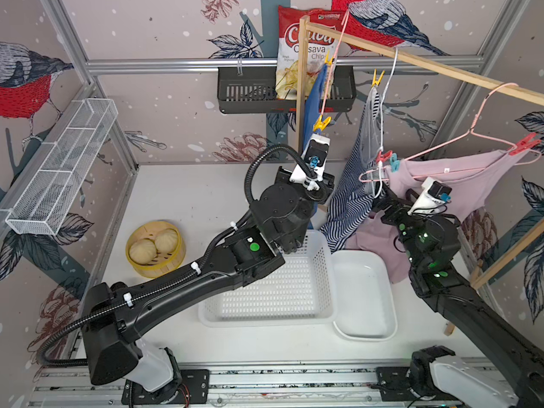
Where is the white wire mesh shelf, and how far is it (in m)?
(40, 208), 0.708 m
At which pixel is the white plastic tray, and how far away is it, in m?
(361, 303), 0.882 m
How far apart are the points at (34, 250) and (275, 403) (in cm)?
68.8
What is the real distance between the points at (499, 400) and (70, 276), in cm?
101.4
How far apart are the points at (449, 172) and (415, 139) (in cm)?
58.3
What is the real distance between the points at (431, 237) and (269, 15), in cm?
71.9
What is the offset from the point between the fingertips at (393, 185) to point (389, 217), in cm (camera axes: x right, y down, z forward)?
-3.9, 7.3, -7.2
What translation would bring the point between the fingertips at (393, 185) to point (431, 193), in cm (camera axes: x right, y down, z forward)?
3.3, 1.6, -11.6
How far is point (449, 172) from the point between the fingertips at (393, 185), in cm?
12.5
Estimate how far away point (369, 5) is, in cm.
85.6
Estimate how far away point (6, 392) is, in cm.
75.6
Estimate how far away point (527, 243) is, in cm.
65.9
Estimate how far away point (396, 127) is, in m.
1.199
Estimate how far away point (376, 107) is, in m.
0.856
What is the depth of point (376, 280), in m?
0.921
